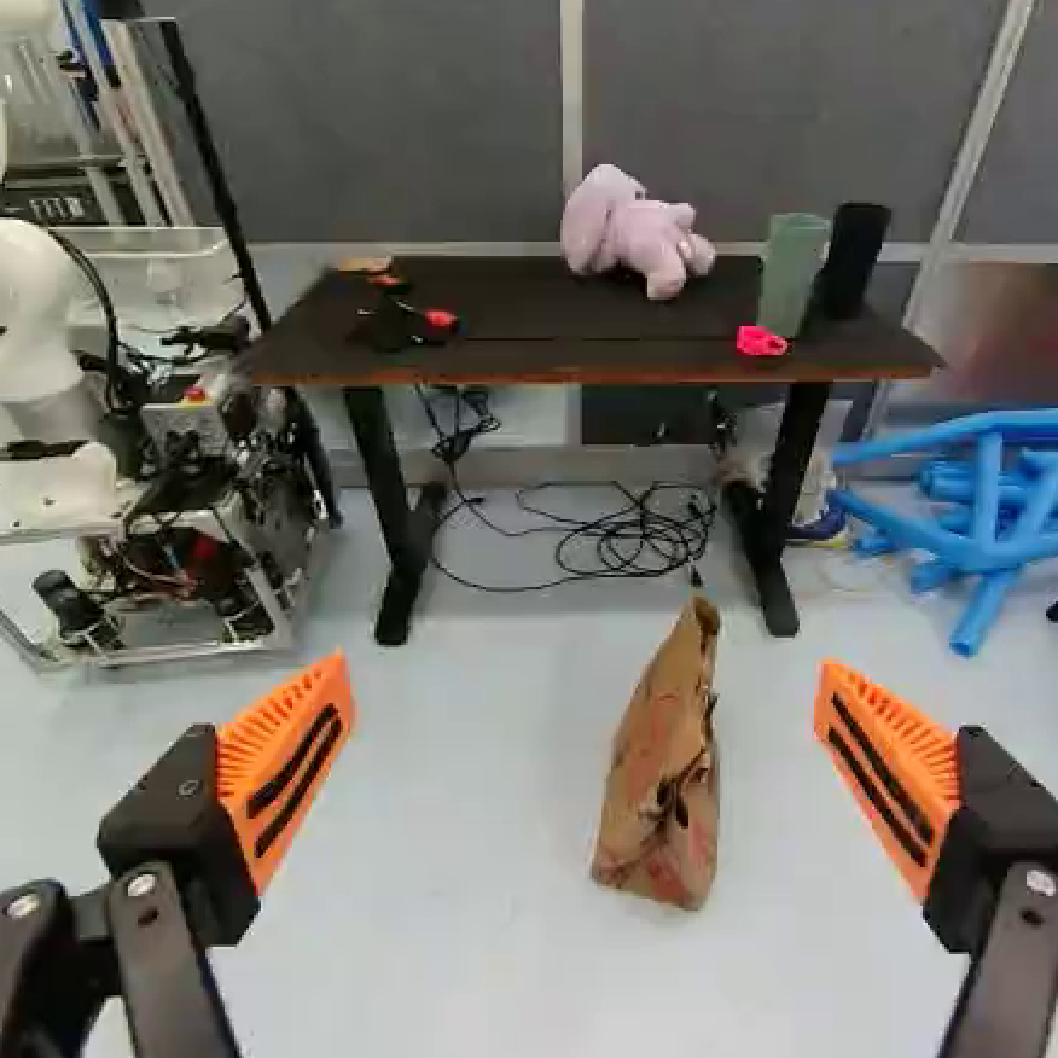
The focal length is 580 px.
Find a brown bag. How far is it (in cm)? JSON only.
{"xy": [663, 771], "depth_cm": 76.4}
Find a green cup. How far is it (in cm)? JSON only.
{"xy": [793, 271], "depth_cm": 88.3}
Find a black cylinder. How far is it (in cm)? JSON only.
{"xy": [849, 259], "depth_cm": 97.5}
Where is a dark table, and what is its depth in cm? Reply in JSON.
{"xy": [515, 312], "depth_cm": 104.4}
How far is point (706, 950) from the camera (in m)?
0.856
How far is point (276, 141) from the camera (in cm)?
121.9
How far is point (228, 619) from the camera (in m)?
1.166
